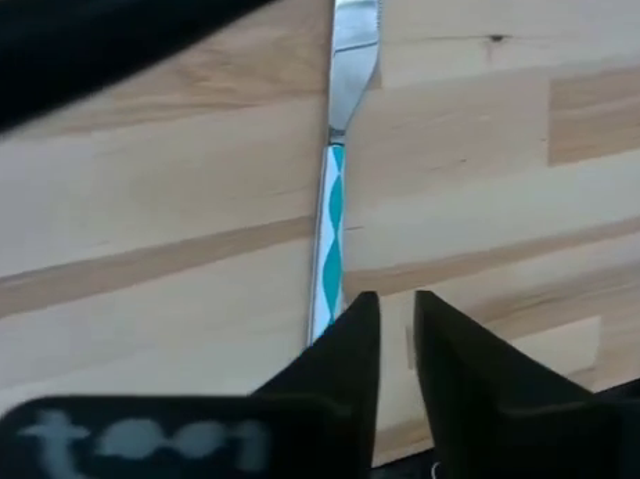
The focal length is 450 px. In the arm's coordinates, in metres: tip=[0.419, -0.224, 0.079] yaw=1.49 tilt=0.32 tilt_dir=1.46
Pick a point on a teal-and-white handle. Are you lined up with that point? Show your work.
Teal-and-white handle: pixel (329, 218)
Going straight down, the gripper lands at: (326, 220)
Error right in the picture ≈ 0.001 m
Error up in the picture ≈ 0.001 m
Picture right, in the arm's axes = (cos(yaw), sin(yaw)) = (cos(1.49), sin(1.49)) = (0.081, 0.997)
Picture up, in the arm's axes = (-sin(yaw), cos(yaw)) = (-0.997, 0.081)
Move = error right * picture right + error up * picture up = 0.001 * (0.081, 0.997) + 0.001 * (-0.997, 0.081) = (-0.001, 0.001) m
Goal = tip + move = (0.419, -0.224) + (-0.001, 0.001) = (0.418, -0.223) m
Length of the move = sqrt((-0.001)^2 + 0.001^2) = 0.001 m
Lined up (within 0.02 m)? 0.001 < 0.02, so yes
